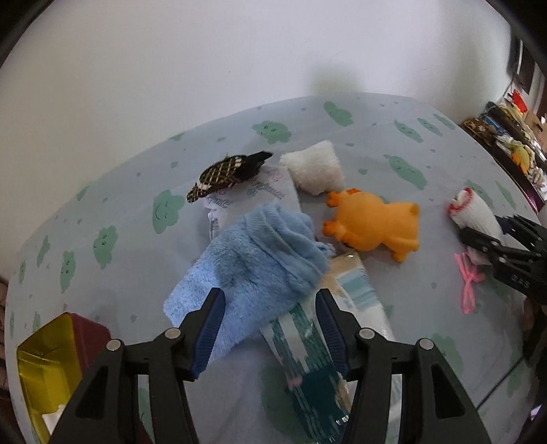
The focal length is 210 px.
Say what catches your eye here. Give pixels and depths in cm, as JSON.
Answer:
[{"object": "blue towel", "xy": [253, 270], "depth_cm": 12.5}]

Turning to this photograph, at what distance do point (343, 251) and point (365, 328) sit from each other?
103mm

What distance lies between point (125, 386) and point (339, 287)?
0.134 meters

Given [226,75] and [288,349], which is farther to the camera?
[226,75]

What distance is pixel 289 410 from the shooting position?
0.107 meters

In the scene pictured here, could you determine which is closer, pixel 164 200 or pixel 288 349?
pixel 288 349

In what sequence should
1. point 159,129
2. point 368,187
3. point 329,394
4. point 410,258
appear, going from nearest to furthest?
1. point 329,394
2. point 410,258
3. point 368,187
4. point 159,129

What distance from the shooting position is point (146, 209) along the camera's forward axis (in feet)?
0.749

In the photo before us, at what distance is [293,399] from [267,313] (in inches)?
2.88

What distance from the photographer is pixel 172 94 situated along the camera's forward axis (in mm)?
257

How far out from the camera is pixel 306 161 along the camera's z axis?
7.77 inches

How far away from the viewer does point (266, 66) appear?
0.286m

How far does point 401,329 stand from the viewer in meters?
0.135

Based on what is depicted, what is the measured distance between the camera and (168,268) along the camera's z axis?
0.598ft

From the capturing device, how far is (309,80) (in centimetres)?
33.4

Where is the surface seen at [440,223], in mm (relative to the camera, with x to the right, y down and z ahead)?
(192, -1, 189)

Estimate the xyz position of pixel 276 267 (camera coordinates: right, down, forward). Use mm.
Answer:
(2, 27, 124)

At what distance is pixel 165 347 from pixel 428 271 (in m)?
0.215
